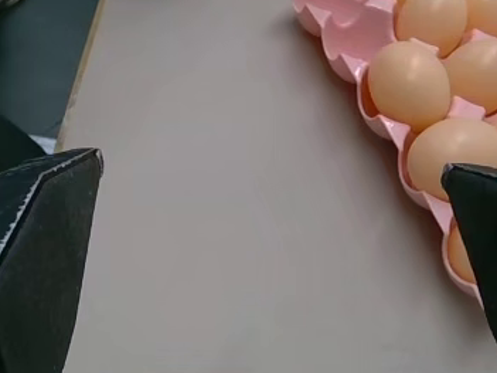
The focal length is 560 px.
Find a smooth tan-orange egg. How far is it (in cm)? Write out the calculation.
Position in the image: (408, 80)
Endpoints: (368, 87), (449, 87)
Size in the image = 449 − 368 = 81 px
Physical size ≈ 4.1 cm
Distance = focal length × physical size ÷ size in the image = 560 × 4.1 ÷ 81 = 28.3 cm
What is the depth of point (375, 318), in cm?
25.1
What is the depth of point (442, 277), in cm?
27.0
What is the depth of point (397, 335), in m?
0.247
